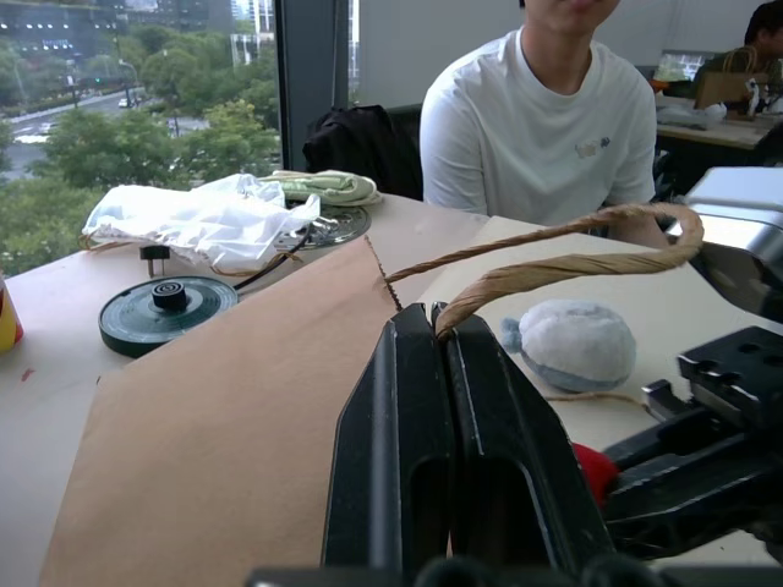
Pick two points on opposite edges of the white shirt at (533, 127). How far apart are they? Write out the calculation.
True span ≈ 42.9 cm
Edge pixels: (421, 125), (655, 130)
Apparent span = √((655 - 421)² + (130 - 125)²) = 234 px
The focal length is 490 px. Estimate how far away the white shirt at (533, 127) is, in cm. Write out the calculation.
Distance = focal length × true span / apparent span = 490 × 42.9 / 234 = 89.8 cm
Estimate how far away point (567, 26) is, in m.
0.759
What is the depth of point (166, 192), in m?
0.614
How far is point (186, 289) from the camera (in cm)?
47.4
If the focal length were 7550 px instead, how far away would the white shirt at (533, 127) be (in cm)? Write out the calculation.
Distance = focal length × true span / apparent span = 7550 × 42.9 / 234 = 1384.2 cm
